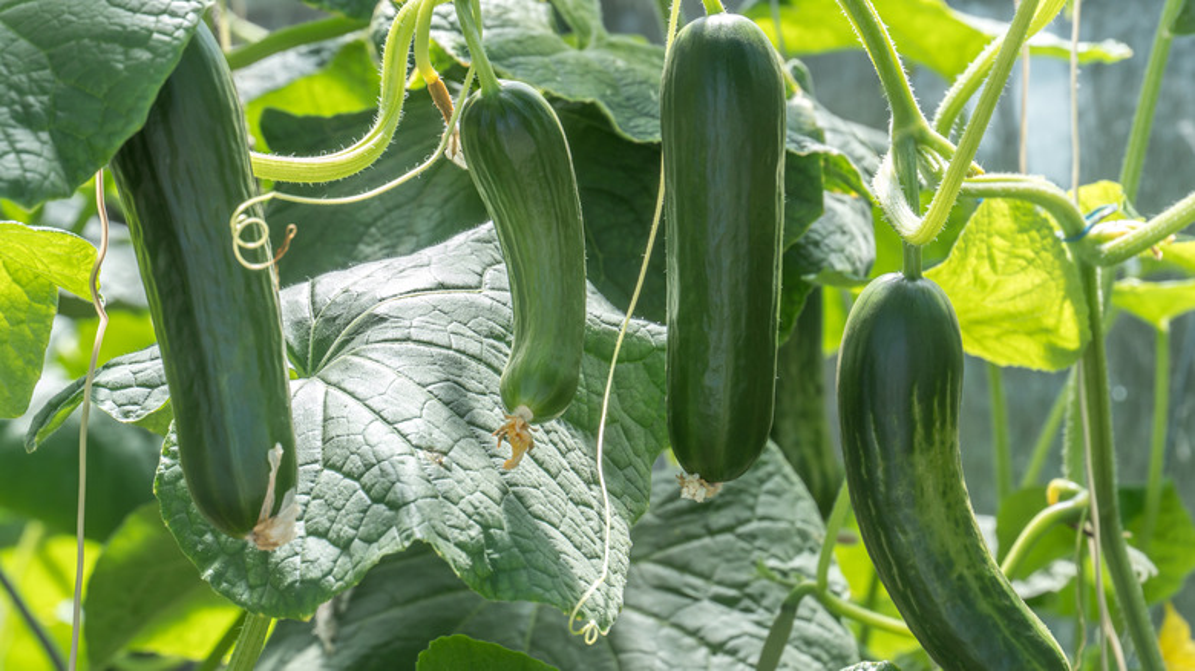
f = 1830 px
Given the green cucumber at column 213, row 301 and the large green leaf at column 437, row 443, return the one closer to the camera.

the green cucumber

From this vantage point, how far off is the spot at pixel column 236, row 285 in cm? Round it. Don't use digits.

fifty-six centimetres

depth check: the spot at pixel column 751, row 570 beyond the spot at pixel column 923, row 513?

yes

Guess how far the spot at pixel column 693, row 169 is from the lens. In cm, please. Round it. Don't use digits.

fifty-nine centimetres

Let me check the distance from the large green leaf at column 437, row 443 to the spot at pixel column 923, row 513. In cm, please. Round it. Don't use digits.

eighteen centimetres

